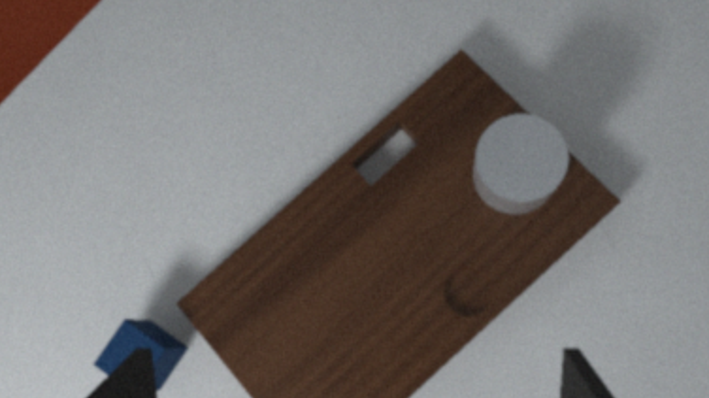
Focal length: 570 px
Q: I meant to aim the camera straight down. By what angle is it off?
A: Approx. 17 deg
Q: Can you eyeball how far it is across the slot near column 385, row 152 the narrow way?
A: Approx. 1.8 centimetres
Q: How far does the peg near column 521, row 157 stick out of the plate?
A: Approx. 2.9 centimetres
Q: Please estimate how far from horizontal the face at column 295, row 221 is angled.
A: Approx. 0 deg
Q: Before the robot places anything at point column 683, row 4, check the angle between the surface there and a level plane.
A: Approx. 0 deg
